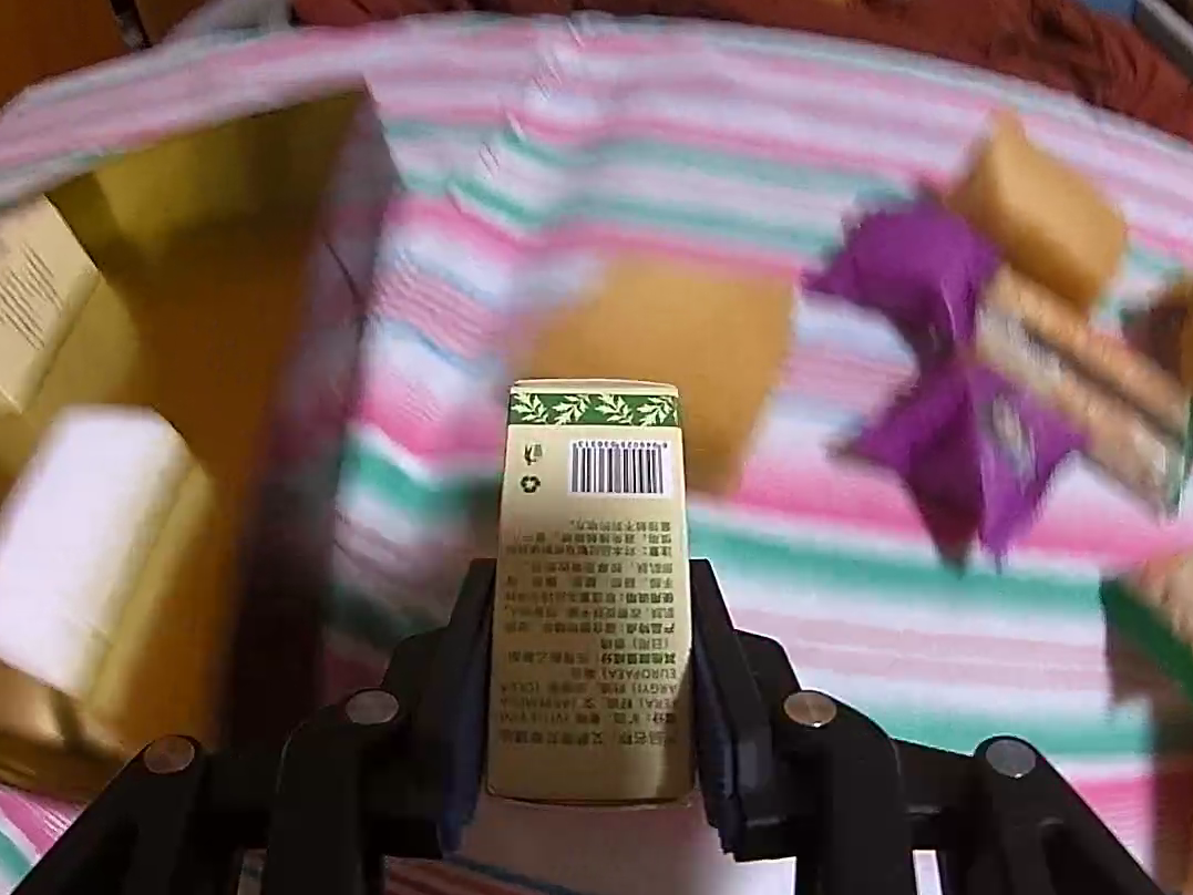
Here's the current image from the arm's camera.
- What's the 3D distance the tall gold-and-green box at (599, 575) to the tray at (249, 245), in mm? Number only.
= 262
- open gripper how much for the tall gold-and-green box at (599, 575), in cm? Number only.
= 3.1
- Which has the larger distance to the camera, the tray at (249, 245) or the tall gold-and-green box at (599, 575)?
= tray
